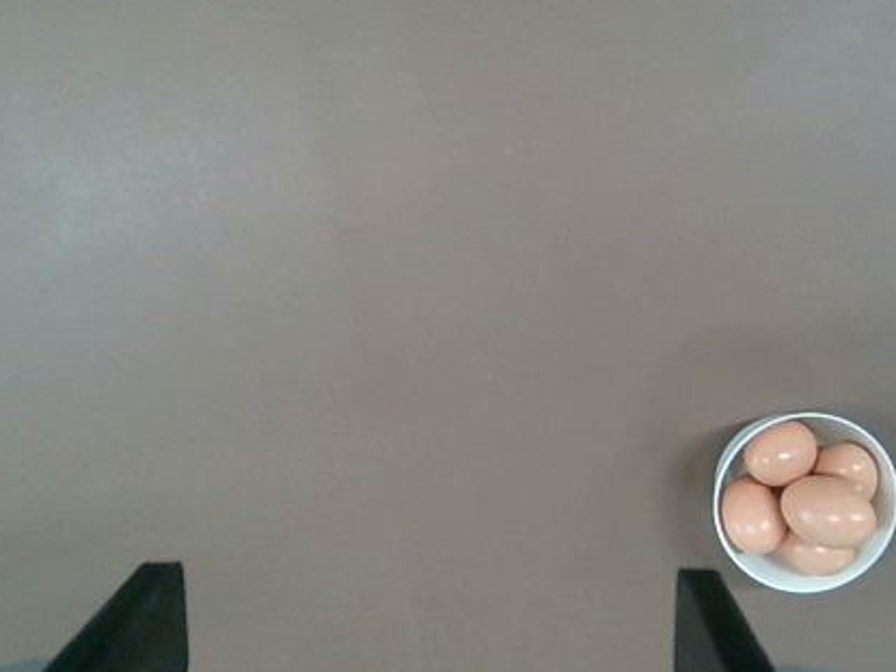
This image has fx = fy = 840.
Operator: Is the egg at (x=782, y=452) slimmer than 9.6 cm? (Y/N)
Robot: Y
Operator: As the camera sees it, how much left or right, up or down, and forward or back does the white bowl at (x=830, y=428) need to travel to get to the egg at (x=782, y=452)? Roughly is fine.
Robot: left: 4 cm, down: 1 cm, back: 2 cm
